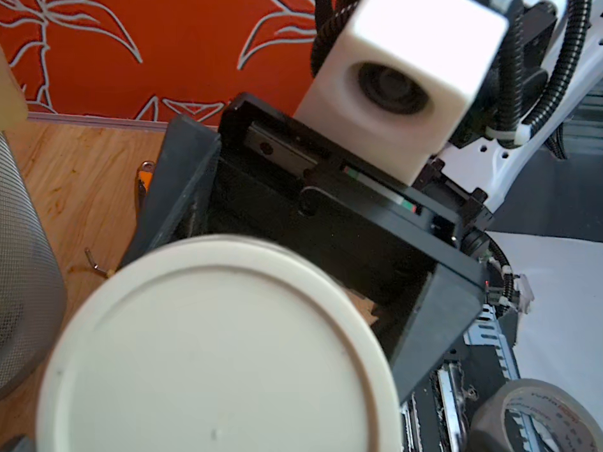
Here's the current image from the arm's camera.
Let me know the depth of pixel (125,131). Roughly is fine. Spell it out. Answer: sixty-seven centimetres
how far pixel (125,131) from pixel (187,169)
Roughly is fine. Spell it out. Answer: sixty-one centimetres
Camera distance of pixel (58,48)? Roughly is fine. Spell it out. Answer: sixty-six centimetres
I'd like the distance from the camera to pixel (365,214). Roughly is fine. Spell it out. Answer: fourteen centimetres
